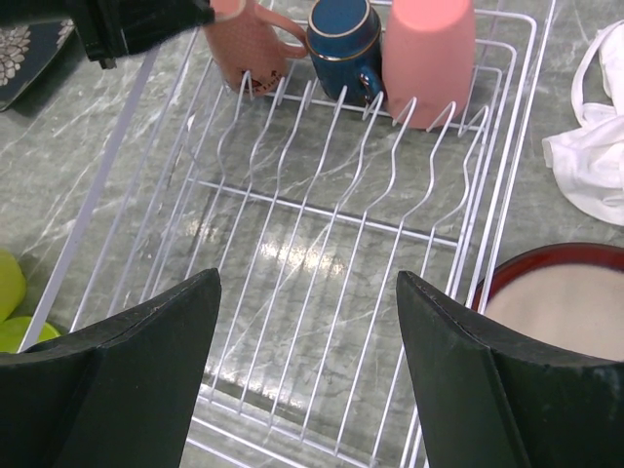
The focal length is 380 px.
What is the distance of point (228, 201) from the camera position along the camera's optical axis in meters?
0.408

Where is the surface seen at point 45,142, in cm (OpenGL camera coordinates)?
(-35.5, 11.5, -49.1)

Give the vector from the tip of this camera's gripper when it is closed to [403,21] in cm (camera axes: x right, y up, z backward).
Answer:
(6.3, 16.2, -11.1)

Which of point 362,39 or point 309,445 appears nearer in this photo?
point 362,39

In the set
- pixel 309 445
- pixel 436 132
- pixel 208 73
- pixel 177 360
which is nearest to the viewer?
pixel 177 360

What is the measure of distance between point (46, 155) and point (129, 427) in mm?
528

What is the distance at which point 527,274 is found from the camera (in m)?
0.313

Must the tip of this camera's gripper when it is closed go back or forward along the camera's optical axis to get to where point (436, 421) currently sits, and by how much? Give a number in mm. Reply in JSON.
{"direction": "back", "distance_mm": 52}

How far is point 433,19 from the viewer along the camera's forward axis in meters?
0.254

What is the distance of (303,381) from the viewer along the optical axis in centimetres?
34.6

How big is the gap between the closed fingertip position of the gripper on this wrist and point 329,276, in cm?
21.6

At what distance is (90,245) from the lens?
43.7 cm

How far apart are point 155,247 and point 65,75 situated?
29.6cm

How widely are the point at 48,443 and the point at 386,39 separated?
30.7 centimetres

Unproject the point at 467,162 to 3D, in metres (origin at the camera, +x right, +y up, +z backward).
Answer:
(0.139, 0.065, -0.359)

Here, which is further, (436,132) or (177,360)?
(436,132)

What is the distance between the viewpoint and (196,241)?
406 millimetres

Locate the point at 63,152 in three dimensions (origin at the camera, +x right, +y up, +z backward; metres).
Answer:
(-0.323, 0.100, -0.480)

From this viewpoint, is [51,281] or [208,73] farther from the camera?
[208,73]

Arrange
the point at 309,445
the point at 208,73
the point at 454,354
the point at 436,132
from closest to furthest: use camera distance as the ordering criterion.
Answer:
1. the point at 454,354
2. the point at 309,445
3. the point at 436,132
4. the point at 208,73

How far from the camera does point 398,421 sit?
0.321m

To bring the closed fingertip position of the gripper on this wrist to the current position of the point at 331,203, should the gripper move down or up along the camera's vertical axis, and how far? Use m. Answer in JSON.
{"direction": "up", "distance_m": 0.047}

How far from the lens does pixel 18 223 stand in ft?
1.541

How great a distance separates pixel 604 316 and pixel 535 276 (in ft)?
0.185

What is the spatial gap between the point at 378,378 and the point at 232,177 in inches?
9.82

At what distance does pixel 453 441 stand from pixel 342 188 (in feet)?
1.018

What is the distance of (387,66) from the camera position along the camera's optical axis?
0.307 metres
